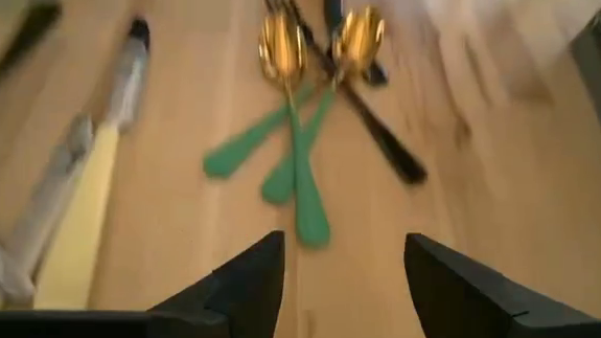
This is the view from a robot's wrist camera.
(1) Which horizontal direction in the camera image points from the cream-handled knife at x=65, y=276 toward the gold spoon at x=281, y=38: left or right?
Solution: Right.
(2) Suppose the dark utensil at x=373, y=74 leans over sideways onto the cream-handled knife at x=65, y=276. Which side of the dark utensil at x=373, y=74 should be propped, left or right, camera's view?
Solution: Left.
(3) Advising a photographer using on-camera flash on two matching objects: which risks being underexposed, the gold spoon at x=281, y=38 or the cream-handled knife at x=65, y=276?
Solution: The gold spoon.
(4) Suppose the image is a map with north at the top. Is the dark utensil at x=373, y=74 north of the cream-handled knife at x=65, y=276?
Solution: Yes.
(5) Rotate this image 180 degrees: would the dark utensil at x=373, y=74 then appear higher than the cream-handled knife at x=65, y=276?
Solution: No.
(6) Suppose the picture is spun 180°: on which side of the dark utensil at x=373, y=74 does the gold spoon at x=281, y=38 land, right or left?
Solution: Right.
